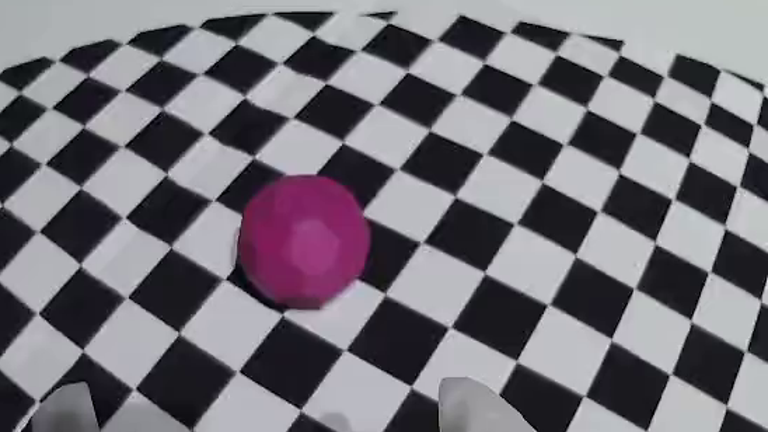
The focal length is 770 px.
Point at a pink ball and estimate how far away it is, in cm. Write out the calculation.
Location: (306, 229)
Edge pixels: (248, 275), (357, 203)
Apparent size = √((357 - 248)² + (275 - 203)²) = 131 px
Actual size ≈ 3.3 cm
Distance from the camera = focal length × actual size / apparent size = 770 × 3.3 / 131 = 19.4 cm
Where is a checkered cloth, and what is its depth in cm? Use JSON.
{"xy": [561, 187], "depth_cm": 23.3}
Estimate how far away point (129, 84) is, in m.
0.26
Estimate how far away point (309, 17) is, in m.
0.28
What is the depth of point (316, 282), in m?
0.19
